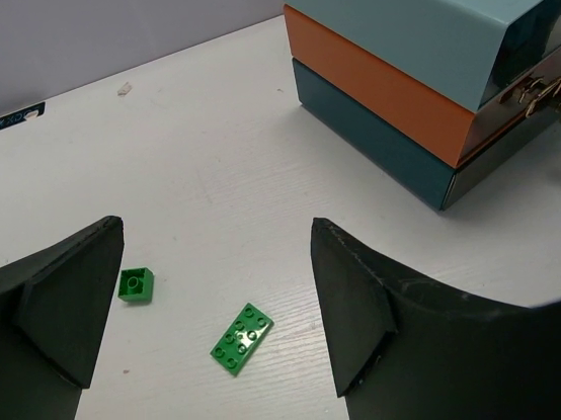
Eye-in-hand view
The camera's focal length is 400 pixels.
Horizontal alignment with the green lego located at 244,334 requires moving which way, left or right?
Confirmed: right.
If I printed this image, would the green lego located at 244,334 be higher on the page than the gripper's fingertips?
No.
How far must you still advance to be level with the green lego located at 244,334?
Approximately 5.0 cm.
